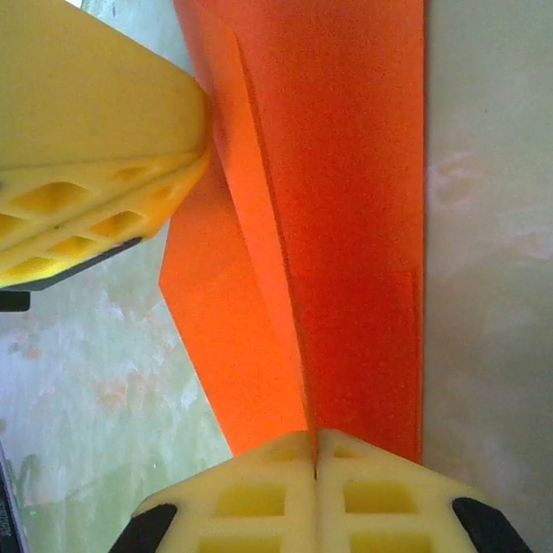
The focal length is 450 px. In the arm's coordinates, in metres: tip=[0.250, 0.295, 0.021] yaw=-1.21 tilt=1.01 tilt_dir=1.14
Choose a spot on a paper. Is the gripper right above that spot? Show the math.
Paper: at (338, 229)
Going straight down, the gripper lands at: (350, 446)
Offset right in the picture ≈ 0.005 m, ignoring height (the point only appears left of the landing spot because of the viewpoint)
Offset up in the picture ≈ 0.048 m
Picture right, in the arm's axes = (cos(yaw), sin(yaw)) = (cos(-1.21), sin(-1.21)) = (0.353, -0.936)
Picture up, in the arm's axes = (-sin(yaw), cos(yaw)) = (0.936, 0.353)
Move = offset right * picture right + offset up * picture up = 0.005 * (0.353, -0.936) + 0.048 * (0.936, 0.353) = (0.047, 0.012) m
New position = tip + move = (0.250, 0.295) + (0.047, 0.012) = (0.297, 0.307) m
Length of the move = sqrt(0.047^2 + 0.012^2) = 0.049 m
Lined up (within 0.02 m)? 0.049 >= 0.02, so no
